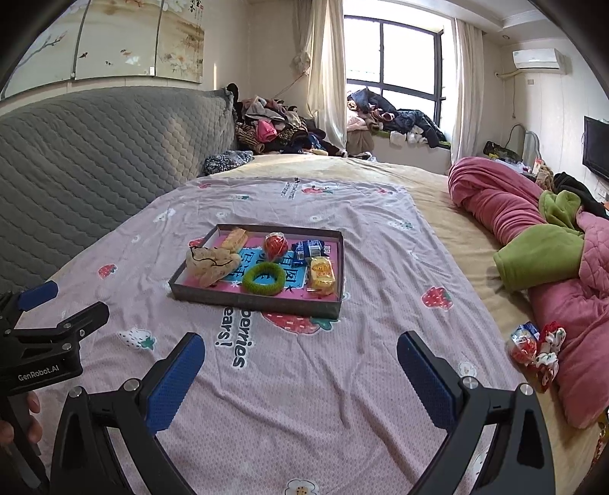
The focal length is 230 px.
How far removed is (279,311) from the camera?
36.1 cm

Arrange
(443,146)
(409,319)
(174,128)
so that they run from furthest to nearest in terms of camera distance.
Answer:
(443,146), (174,128), (409,319)

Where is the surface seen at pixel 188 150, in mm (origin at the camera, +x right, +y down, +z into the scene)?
(-629, -643, 1075)

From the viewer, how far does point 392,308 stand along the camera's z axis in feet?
1.16

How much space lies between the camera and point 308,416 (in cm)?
21.8

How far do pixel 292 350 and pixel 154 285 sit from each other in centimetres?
30.9

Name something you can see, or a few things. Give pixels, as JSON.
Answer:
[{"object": "pink quilt", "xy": [571, 343]}]

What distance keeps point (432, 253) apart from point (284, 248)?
35.0 centimetres

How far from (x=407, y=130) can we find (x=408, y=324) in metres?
2.85

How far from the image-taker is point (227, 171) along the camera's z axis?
123.1 centimetres

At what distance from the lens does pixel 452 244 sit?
0.55m

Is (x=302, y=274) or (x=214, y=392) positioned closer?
(x=214, y=392)

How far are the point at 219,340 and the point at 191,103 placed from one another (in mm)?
1431

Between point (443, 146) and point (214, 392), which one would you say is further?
point (443, 146)

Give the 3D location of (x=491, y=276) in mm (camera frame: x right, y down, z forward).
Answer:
(465, 25, 437)

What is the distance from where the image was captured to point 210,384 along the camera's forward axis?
24.6 cm

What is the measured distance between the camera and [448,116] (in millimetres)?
2187

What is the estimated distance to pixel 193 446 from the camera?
0.17 metres
